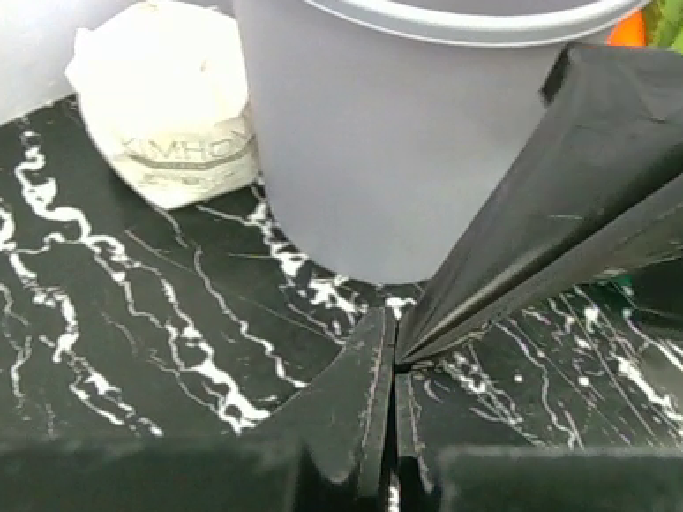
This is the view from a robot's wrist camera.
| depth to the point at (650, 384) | 48.9 cm |
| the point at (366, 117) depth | 34.6 cm |
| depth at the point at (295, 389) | 9.8 cm |
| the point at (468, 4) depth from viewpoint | 51.7 cm |
